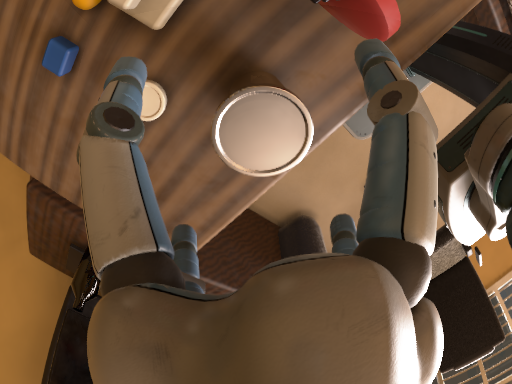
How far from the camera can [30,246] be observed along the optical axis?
81.4cm

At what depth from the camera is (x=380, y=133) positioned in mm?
66

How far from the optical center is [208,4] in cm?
21.8

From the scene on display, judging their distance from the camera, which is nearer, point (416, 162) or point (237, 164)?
point (416, 162)

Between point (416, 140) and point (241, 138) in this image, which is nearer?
point (416, 140)

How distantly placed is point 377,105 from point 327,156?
4.167 ft

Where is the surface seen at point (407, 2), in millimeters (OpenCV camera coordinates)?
(196, -246, 204)

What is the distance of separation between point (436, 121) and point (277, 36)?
4.542ft

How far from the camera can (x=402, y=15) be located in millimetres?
218

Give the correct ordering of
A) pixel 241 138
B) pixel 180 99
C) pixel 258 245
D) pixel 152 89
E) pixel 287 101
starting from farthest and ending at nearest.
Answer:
pixel 258 245, pixel 180 99, pixel 152 89, pixel 241 138, pixel 287 101

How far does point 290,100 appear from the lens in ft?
0.643

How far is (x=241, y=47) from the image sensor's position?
0.256 metres

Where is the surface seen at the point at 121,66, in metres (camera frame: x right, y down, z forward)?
(-0.065, -0.061, 0.095)

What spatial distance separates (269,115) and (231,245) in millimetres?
1037

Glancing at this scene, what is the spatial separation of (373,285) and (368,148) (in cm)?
139.2

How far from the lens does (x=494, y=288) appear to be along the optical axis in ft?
4.570

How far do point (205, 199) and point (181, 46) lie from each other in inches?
9.77

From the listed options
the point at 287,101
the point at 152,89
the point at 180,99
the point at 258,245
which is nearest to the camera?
the point at 287,101

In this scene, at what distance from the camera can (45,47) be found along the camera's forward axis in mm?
212

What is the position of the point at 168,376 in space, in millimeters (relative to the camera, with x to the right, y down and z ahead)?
(-15, 32, 32)

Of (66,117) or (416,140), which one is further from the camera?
(66,117)

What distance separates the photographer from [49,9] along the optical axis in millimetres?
178

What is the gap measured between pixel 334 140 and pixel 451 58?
826 mm
